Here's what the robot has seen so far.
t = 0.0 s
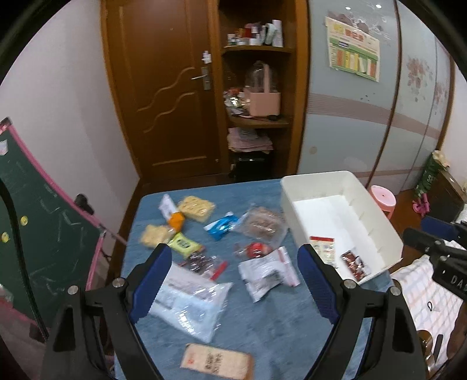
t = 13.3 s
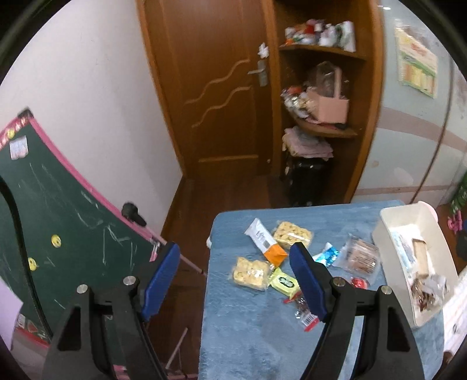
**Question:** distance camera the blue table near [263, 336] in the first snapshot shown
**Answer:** 260 mm

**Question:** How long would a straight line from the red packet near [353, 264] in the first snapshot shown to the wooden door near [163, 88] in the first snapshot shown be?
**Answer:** 1526 mm

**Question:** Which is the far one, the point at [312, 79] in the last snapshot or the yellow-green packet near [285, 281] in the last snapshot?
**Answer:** The point at [312, 79] in the last snapshot

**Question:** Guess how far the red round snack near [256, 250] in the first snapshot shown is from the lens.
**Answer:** 373 mm

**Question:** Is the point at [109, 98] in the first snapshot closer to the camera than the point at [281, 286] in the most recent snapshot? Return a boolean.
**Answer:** False

